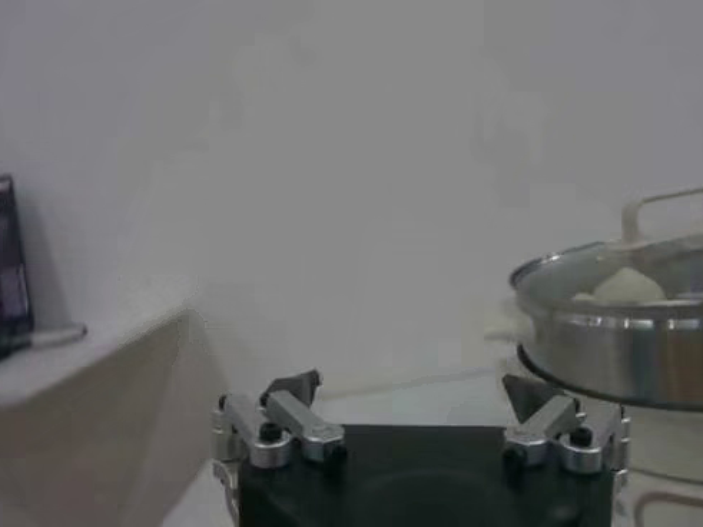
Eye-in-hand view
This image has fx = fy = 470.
- proximity winner the point at <593, 315> vs the covered steamer at <693, 345>: The covered steamer at <693, 345>
- spatial distance the covered steamer at <693, 345> to the point at <593, 315>: 65 mm
- camera depth of the point at <676, 254>: 485 mm
- closest to lens, the point at <225, 69> or the point at <83, 351>: The point at <83, 351>
- depth at the point at <569, 172>: 689 mm
- spatial distance the point at <83, 351> to the point at <569, 172>: 713 mm
- the point at <13, 248> z-depth: 820 mm
- the point at <447, 337> depth (from camera): 762 mm
